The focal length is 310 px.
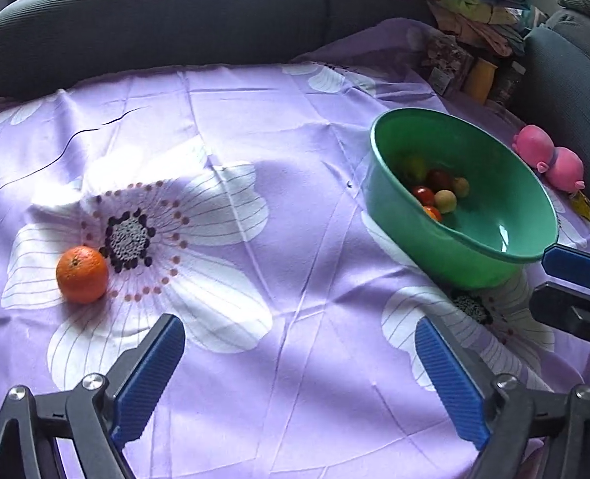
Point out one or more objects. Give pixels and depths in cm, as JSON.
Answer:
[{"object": "small round orange tangerine", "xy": [82, 274], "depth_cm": 17.3}, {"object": "purple flower-printed cloth", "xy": [303, 206], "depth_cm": 24.5}]

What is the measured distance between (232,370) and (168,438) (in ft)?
0.206

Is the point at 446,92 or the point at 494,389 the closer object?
the point at 494,389

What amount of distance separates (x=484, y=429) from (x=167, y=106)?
429mm

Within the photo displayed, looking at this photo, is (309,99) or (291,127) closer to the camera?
(291,127)

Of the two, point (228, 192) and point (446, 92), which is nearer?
point (228, 192)

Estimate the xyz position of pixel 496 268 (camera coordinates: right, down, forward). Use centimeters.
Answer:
(14.6, 2.2, 18.8)

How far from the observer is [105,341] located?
17.6 centimetres

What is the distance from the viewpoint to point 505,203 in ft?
0.947

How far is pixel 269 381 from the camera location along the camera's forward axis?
180 mm

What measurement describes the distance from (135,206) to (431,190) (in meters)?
0.300

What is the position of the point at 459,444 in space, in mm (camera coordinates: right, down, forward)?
(99, 126, 136)

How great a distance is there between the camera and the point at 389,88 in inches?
18.02

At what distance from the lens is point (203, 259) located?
22.5 cm

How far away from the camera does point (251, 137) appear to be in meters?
0.336

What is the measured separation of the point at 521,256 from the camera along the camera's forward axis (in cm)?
17.2

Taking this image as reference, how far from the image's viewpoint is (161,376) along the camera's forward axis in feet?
0.291

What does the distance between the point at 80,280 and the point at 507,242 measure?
1.271ft
